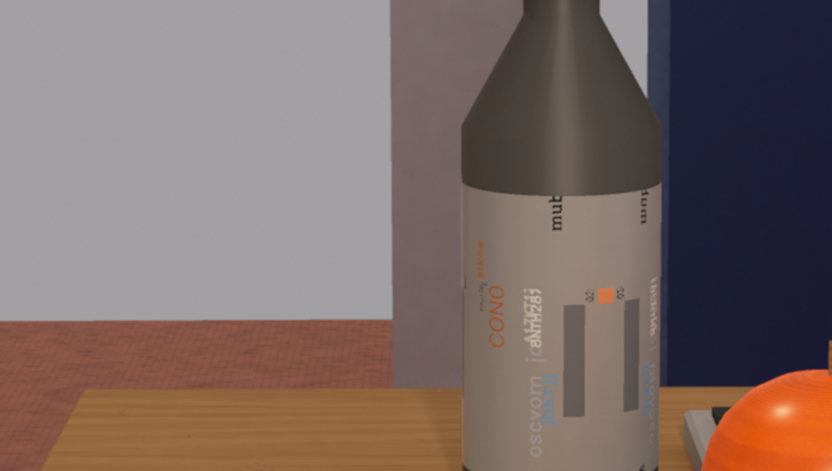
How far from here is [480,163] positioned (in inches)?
37.07

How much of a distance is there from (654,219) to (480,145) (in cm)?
6.5

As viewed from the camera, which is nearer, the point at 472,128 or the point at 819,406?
the point at 819,406

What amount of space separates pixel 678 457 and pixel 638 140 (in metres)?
0.157

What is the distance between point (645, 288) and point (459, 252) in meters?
3.388

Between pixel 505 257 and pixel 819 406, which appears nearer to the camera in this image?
pixel 819 406

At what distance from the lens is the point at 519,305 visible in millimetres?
939

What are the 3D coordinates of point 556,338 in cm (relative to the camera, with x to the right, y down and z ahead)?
(4.7, 3.4, 93.7)

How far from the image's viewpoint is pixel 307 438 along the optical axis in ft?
3.524

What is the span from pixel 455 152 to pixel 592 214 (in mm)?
3380

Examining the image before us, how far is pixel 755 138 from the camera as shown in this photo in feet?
13.122

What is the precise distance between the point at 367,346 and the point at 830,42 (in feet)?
4.928

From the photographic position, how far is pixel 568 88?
3.055ft

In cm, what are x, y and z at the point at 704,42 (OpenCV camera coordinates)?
(40.8, -27.2, 397.6)

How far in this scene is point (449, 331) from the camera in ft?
14.297

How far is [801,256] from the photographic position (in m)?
4.029

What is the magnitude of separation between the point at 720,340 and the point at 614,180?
3.146 meters

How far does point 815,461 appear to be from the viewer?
32.28 inches

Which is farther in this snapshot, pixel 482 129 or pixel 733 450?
pixel 482 129

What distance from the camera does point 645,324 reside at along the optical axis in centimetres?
95.0

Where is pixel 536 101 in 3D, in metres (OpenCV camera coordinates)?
(0.040, -0.044, 0.931)
